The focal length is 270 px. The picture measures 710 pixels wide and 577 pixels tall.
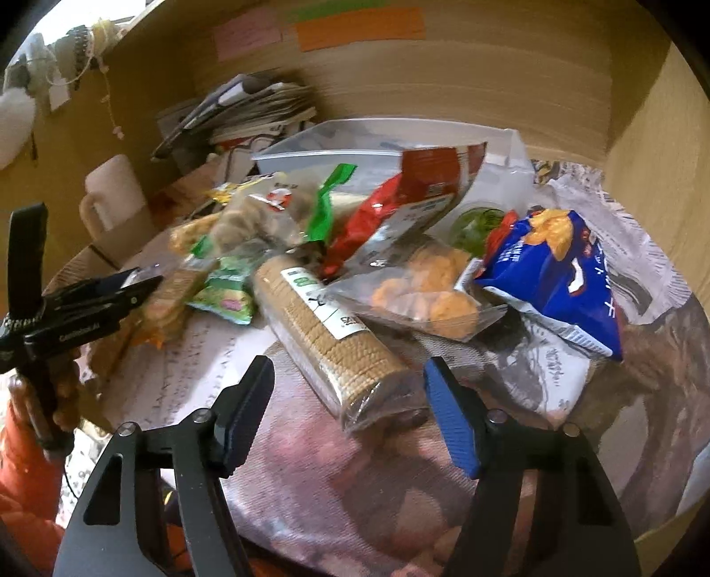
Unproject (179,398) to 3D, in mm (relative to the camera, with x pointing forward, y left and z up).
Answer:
(146, 110, -69)

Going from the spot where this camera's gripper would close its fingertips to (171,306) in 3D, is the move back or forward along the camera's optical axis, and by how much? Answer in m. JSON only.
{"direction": "forward", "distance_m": 0.031}

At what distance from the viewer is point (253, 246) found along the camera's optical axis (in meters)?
0.153

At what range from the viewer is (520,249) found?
0.361 feet

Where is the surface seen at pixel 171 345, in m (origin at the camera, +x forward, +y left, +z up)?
(0.174, 0.133, -0.039)

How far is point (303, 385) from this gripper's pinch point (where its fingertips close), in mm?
29

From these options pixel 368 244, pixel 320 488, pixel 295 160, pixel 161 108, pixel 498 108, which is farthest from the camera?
pixel 161 108

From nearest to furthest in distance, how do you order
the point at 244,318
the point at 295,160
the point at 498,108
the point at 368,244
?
the point at 368,244, the point at 244,318, the point at 295,160, the point at 498,108

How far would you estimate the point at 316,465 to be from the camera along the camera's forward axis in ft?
0.363

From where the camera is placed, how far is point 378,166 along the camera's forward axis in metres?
0.198

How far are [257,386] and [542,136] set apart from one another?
49.3 centimetres

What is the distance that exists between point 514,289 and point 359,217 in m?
0.082

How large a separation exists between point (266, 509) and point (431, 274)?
13.7 cm

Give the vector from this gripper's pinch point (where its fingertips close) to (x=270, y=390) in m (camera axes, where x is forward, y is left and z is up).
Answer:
(-0.026, 0.032, -0.003)

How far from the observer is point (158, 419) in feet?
0.448

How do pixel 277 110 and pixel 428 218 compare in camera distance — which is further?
pixel 277 110

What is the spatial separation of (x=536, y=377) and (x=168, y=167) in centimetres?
59.5

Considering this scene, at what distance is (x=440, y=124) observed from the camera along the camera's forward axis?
0.890 ft

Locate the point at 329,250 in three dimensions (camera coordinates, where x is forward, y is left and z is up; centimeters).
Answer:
(16.0, 1.0, 2.5)

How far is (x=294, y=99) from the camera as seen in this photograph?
1.102ft

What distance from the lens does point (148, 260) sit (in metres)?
0.262

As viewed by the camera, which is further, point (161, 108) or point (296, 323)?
point (161, 108)

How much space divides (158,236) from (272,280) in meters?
0.273

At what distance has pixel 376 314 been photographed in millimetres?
119

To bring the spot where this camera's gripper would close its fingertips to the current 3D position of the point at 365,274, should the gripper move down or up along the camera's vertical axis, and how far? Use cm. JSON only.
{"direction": "up", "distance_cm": 4.6}

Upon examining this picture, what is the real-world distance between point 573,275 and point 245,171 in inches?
15.45
